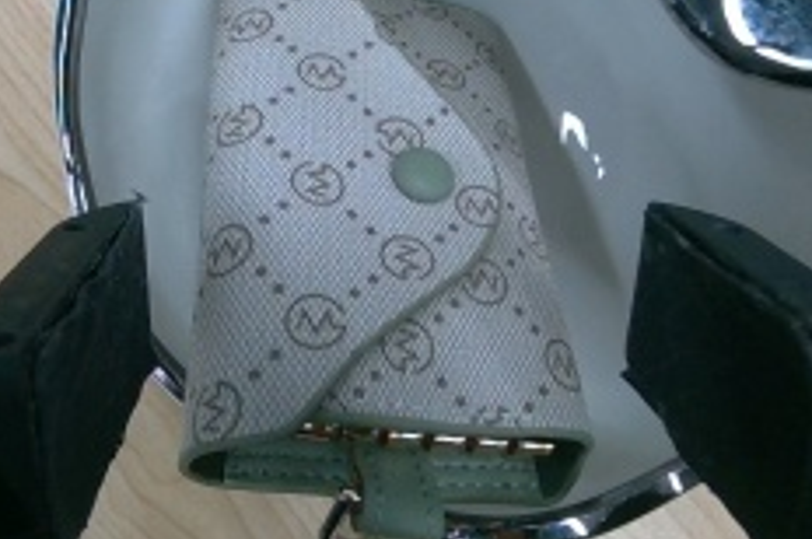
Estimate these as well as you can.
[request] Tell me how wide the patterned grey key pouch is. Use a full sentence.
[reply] Side to side, the width of the patterned grey key pouch is about 5.8 cm.
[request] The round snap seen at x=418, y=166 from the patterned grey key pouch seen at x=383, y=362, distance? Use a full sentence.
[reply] The patterned grey key pouch seen at x=383, y=362 lies at a distance from the round snap seen at x=418, y=166 of about 3.3 cm.
